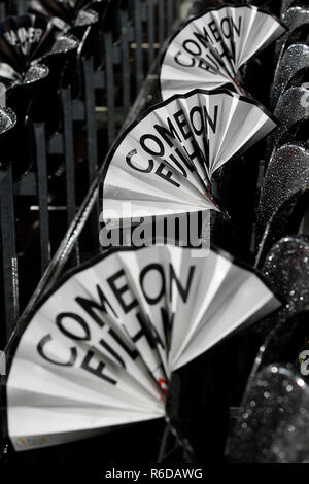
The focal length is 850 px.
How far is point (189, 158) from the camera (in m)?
1.716
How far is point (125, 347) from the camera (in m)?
1.230
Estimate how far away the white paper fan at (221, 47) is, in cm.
236.1
